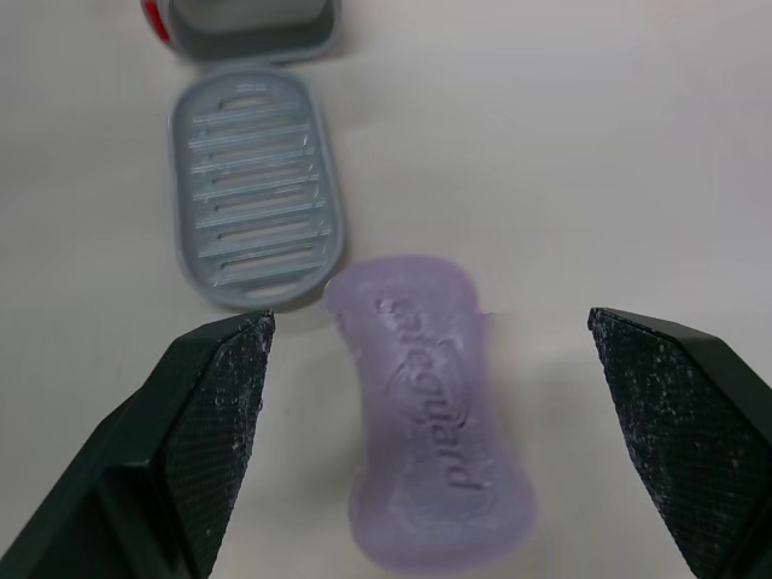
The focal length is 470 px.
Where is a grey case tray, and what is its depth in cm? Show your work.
Location: (258, 216)
Edges: (175, 192), (335, 182)
Size in pixels = √((335 - 175)² + (192 - 182)²) = 160 px
Physical size ≈ 5.4 cm
Distance = focal length × physical size / size in pixels = 470 × 5.4 / 160 = 15.9 cm
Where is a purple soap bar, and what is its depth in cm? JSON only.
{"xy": [443, 503], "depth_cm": 10.9}
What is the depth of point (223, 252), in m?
0.155
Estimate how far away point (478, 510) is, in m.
0.108
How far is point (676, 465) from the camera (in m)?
0.074
